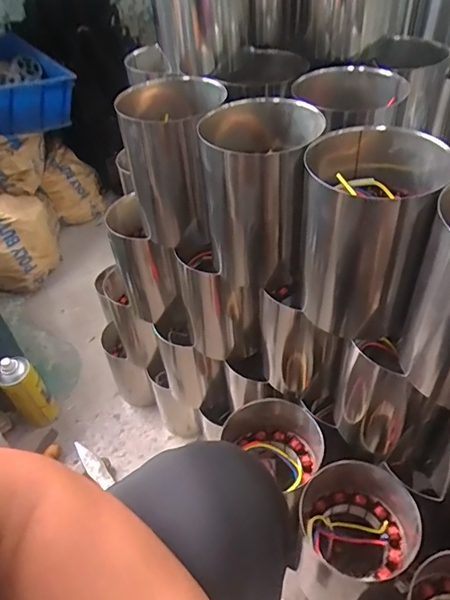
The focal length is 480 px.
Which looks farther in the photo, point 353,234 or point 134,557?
point 353,234

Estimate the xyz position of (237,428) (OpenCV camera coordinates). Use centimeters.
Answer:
(1.6, 17.0, 63.0)

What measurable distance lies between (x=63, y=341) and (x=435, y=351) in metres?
0.902

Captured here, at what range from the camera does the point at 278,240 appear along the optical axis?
1.706 feet

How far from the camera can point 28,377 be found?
0.863 metres

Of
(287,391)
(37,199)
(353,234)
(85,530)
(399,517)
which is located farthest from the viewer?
(37,199)

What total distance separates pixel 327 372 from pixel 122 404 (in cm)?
52.6

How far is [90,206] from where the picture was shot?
1.382 meters

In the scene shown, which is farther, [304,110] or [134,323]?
[134,323]

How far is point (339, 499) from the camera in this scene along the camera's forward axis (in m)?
0.577

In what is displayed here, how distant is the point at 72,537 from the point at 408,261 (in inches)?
13.07

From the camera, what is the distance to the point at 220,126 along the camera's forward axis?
1.641ft

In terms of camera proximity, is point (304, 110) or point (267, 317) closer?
point (304, 110)

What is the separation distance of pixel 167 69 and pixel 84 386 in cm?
66.9

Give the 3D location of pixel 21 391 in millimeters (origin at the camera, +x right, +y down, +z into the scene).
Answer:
(-370, 166, 868)

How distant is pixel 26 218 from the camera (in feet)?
3.926

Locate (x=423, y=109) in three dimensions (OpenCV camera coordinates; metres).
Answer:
(0.249, -0.239, 0.599)

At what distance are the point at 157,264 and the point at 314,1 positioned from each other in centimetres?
37.6

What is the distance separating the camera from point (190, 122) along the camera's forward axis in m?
0.492

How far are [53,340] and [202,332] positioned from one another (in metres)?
0.595

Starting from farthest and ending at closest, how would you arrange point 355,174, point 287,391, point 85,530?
point 287,391, point 355,174, point 85,530

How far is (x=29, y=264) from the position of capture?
1.173 metres

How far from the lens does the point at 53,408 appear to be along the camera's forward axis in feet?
3.136
